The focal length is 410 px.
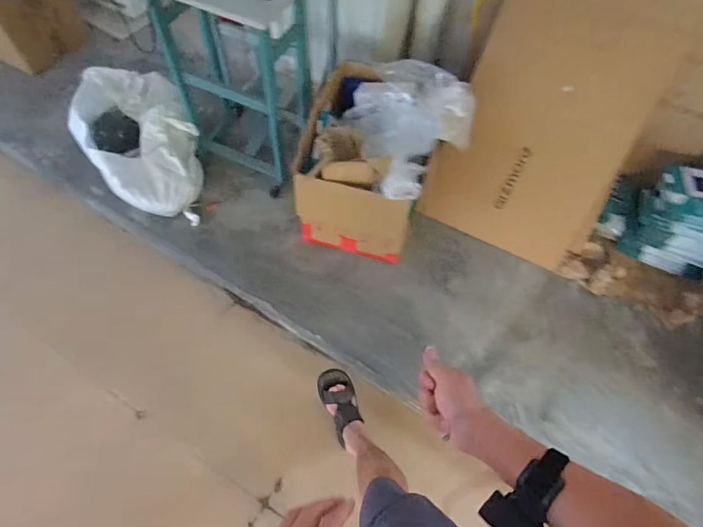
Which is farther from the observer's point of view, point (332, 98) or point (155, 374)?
point (155, 374)

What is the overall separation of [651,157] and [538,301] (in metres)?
0.656

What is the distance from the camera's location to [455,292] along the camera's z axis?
60.59 inches

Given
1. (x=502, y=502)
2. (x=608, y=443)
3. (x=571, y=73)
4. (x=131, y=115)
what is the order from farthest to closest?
(x=131, y=115) → (x=571, y=73) → (x=608, y=443) → (x=502, y=502)

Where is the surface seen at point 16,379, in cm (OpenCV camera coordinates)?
(-132.9, 45.9, 162.6)

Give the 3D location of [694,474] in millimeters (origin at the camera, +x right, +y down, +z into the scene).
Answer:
(1043, 644, 1247)

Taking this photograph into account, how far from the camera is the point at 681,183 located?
142.1 centimetres

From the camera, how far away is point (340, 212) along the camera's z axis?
1581mm

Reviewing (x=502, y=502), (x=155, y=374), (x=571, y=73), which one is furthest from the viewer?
(x=155, y=374)

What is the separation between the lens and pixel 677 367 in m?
1.433

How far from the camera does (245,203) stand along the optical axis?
5.185ft

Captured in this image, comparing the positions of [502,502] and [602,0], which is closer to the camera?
[502,502]

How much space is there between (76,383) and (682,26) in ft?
8.467

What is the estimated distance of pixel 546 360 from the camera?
1413 mm

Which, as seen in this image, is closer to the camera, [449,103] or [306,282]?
[449,103]

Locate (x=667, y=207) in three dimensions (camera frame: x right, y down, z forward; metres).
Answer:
(1.087, -0.194, 1.412)

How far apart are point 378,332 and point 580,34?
1246 mm

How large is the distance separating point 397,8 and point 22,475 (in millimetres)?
2367

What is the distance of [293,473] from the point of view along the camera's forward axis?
4.447 ft

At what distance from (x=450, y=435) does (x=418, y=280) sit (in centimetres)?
105.3

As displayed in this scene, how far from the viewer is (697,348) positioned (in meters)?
1.420

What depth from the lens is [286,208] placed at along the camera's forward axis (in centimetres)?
164.6

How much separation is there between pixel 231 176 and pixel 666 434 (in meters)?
1.868
